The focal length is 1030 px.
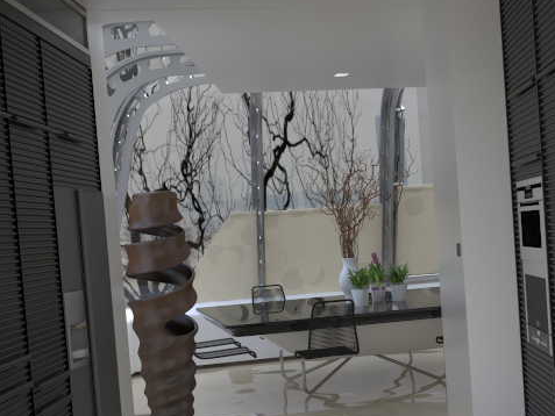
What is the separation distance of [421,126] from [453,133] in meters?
6.90

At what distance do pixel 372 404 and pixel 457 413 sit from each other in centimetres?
237

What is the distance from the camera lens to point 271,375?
35.0 ft

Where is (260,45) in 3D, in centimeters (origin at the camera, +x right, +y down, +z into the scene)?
(-12, -122, 796)

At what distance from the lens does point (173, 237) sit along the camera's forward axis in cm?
727

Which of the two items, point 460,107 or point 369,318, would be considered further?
point 369,318

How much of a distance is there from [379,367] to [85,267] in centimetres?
540

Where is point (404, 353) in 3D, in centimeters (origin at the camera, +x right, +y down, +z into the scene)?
(144, 166, 1160)

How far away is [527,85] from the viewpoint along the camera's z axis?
184 inches

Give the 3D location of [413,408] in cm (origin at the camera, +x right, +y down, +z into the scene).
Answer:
(108, 160, 811)

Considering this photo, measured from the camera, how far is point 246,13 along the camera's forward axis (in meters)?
6.77

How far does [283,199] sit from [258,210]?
0.33 m

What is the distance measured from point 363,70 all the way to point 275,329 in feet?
8.49

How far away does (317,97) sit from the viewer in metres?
11.8

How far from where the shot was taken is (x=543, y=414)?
483 cm

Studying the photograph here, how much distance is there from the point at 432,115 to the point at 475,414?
2.09 m

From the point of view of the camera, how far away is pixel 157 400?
7.25m

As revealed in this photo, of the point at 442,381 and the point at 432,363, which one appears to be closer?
the point at 442,381

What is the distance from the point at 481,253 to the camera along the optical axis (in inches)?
209

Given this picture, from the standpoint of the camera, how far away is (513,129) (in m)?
5.20

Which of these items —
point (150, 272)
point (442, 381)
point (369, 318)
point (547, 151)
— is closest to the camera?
point (547, 151)

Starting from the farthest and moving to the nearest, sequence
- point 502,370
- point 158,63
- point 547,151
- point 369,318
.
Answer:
1. point 158,63
2. point 369,318
3. point 502,370
4. point 547,151

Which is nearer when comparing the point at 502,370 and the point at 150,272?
the point at 502,370
